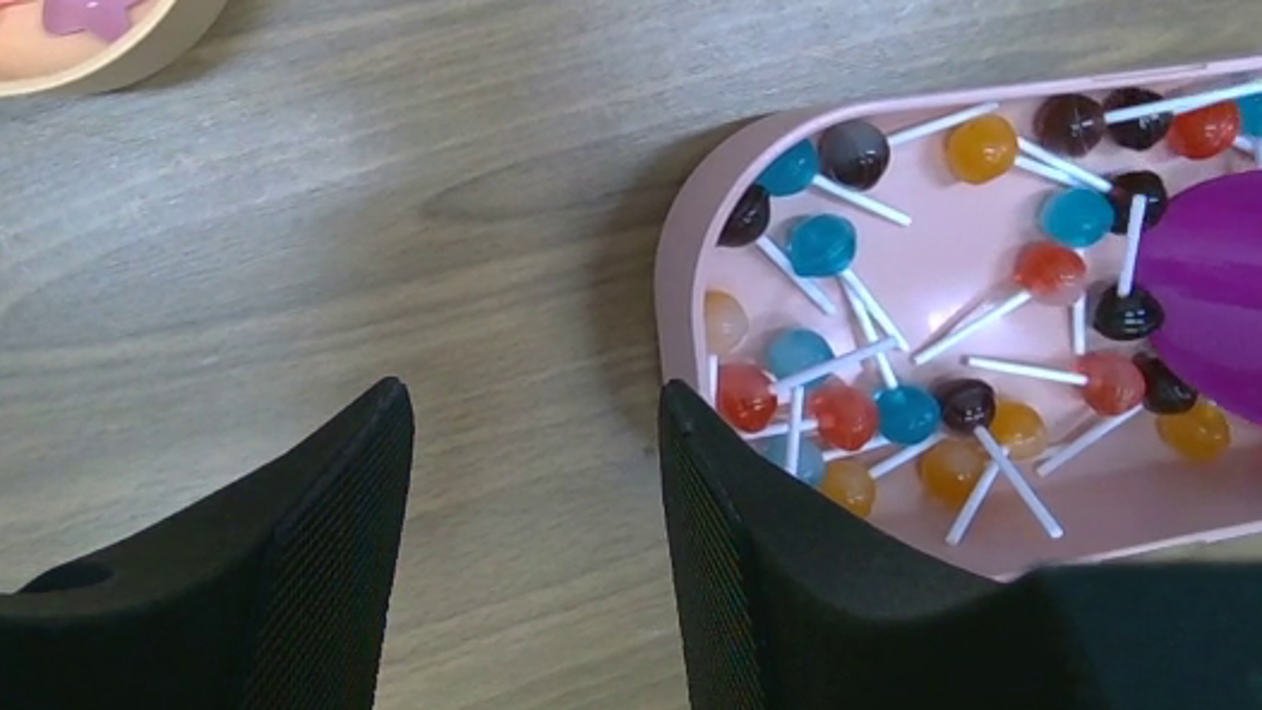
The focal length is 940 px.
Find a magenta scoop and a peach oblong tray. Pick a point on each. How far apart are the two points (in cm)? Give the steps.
Magenta scoop: pixel (1239, 257), depth ≈ 20.3 cm
Peach oblong tray: pixel (1126, 497), depth ≈ 22.1 cm
Gap across the image ≈ 5.8 cm
Depth gap = 22.1 - 20.3 = 1.8 cm
Total distance = √(gap across the image² + depth gap²) = √(5.8² + 1.8²) = 6.1 cm
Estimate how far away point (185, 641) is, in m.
0.064
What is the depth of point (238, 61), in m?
0.194
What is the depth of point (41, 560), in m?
0.205
